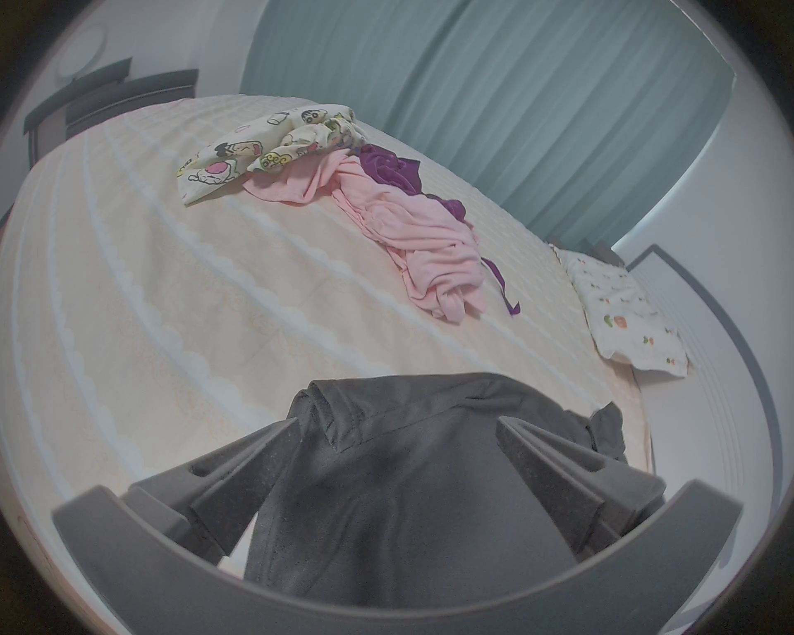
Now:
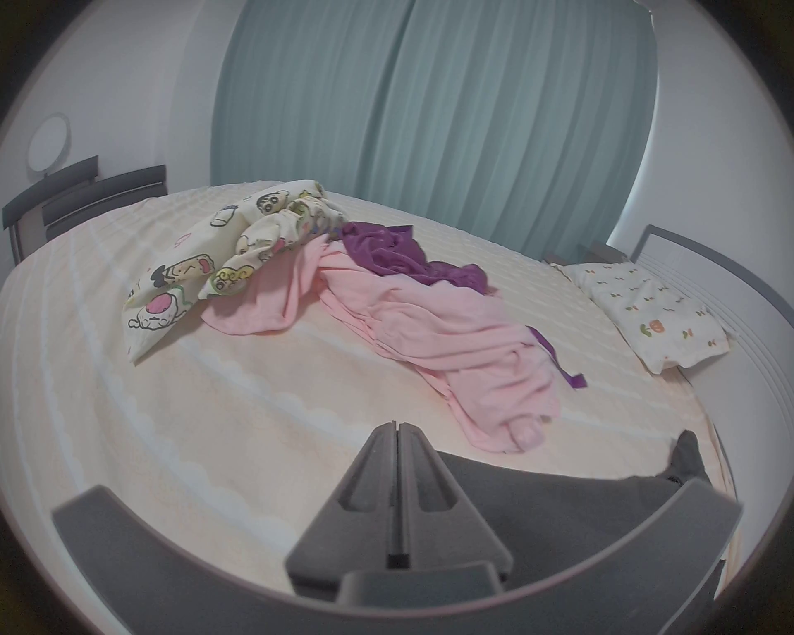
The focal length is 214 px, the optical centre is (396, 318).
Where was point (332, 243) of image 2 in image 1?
[351, 156]
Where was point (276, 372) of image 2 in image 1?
[292, 224]
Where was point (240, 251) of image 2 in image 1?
[284, 144]
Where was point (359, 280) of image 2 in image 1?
[363, 184]
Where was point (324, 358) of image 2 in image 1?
[326, 225]
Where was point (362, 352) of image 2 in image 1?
[353, 230]
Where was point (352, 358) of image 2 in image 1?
[345, 231]
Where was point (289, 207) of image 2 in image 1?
[325, 123]
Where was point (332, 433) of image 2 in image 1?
[320, 261]
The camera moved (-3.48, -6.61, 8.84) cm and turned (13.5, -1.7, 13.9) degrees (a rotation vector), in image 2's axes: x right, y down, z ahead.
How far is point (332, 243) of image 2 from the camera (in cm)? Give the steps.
In image 1: (351, 156)
Lens distortion: too large to triangulate
Estimated depth ≈ 24.1 cm
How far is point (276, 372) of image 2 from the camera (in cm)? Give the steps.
In image 1: (292, 224)
Lens distortion: too large to triangulate
Estimated depth ≈ 15.5 cm
